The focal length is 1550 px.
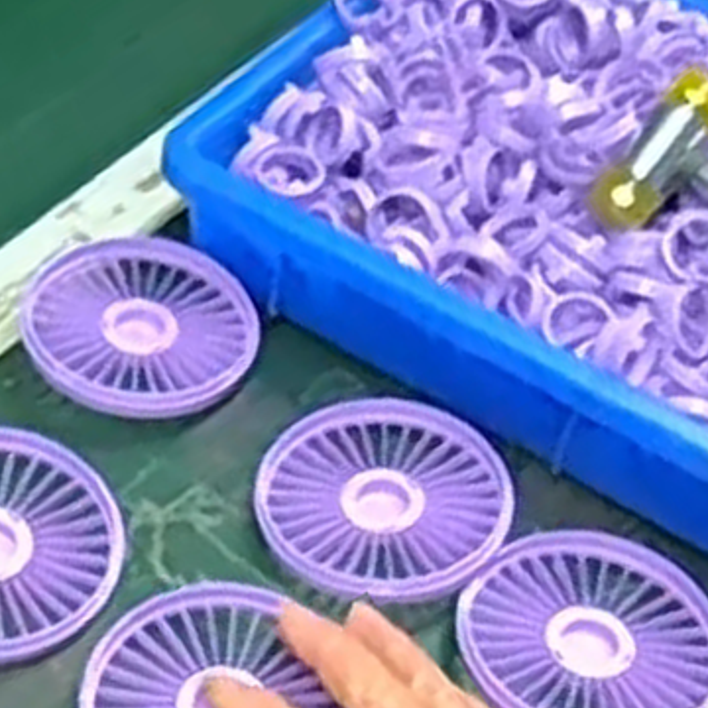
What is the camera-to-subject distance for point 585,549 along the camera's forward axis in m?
0.55

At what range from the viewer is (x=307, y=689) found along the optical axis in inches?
18.86

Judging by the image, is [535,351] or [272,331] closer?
[535,351]

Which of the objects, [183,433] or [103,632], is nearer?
[103,632]

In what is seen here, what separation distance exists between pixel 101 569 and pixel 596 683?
0.552ft

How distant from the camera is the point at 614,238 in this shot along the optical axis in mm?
570

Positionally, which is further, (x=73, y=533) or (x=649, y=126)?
(x=649, y=126)

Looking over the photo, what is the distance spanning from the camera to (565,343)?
21.88 inches

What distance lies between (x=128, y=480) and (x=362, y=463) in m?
0.09

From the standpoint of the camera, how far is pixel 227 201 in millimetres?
571

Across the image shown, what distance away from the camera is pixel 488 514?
542mm

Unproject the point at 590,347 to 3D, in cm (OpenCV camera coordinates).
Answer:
(8.2, -0.2, 55.0)

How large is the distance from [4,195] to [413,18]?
0.43 metres

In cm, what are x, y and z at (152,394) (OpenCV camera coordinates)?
(-7.3, 1.5, 55.8)

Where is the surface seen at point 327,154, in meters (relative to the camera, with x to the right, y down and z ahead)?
(-0.011, -0.077, 0.604)

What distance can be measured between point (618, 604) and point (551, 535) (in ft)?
0.11

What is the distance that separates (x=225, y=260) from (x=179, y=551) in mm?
126

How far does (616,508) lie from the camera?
568 mm

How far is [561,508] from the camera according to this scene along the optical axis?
1.885ft

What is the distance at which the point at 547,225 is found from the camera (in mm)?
577

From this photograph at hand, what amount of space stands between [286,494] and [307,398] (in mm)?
52
